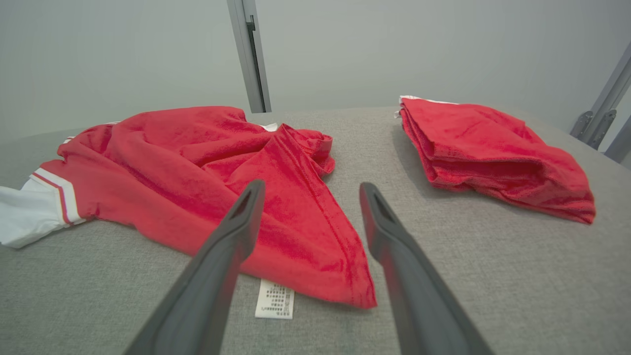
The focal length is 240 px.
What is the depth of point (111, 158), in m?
0.29
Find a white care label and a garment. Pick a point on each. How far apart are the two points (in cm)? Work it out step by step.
White care label: at (274, 303), depth ≈ 16.3 cm
Garment: at (483, 153), depth ≈ 20.7 cm
Offset across the image ≈ 20.4 cm
Depth offset = 20.7 − 16.3 = 4.4 cm
Total distance = √(offset across the image² + depth offset²) = √(20.4² + 4.4²) = 20.9 cm
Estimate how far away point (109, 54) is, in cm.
64.2
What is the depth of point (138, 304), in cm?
16.6
